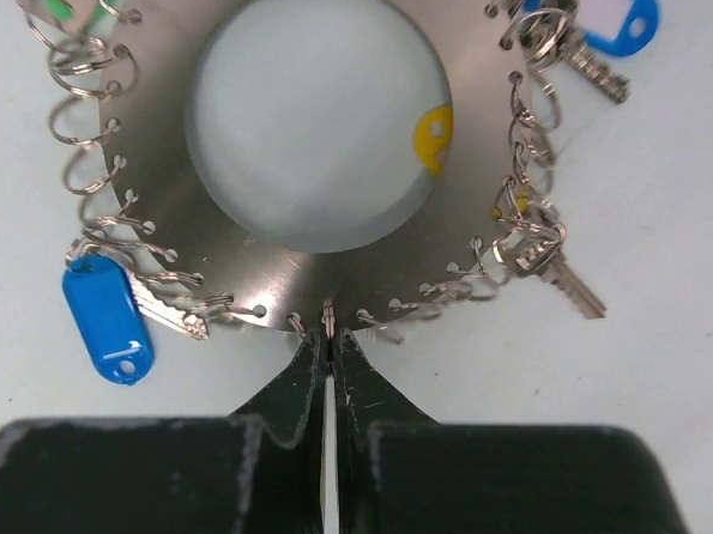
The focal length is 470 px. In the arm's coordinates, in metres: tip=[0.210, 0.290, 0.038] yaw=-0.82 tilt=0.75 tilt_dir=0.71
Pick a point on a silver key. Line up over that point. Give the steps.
Silver key: pixel (187, 323)
Where the gripper would land: (329, 323)
Offset right in the image ≈ -0.052 m
Offset up in the image ≈ 0.000 m
Image right, in the arm's axes = (cos(yaw), sin(yaw)) = (cos(-0.82), sin(-0.82)) = (0.682, -0.731)
Image up, in the arm's axes = (-sin(yaw), cos(yaw)) = (0.731, 0.682)
Move = offset right · image right + offset up · image up = -0.052 · (0.682, -0.731) + 0.000 · (0.731, 0.682) = (-0.035, 0.038) m
Target = tip + move = (0.210, 0.290) + (-0.035, 0.038) = (0.175, 0.328) m
Length of the move = √((-0.035)² + 0.038²) = 0.052 m
Lined up already (within 0.02 m)? 0.052 ≥ 0.02, so no
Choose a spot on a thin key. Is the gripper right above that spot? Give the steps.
Thin key: pixel (557, 272)
Where the gripper would land: (329, 323)
Offset right in the image ≈ 0.089 m
Offset up in the image ≈ 0.017 m
Image right, in the arm's axes = (cos(yaw), sin(yaw)) = (cos(-0.82), sin(-0.82)) = (0.682, -0.731)
Image up, in the arm's axes = (-sin(yaw), cos(yaw)) = (0.731, 0.682)
Move = offset right · image right + offset up · image up = 0.089 · (0.682, -0.731) + 0.017 · (0.731, 0.682) = (0.073, -0.053) m
Target = tip + move = (0.210, 0.290) + (0.073, -0.053) = (0.283, 0.237) m
Length of the move = √(0.073² + (-0.053)²) = 0.090 m
Lined up (within 0.02 m)? 0.090 ≥ 0.02, so no
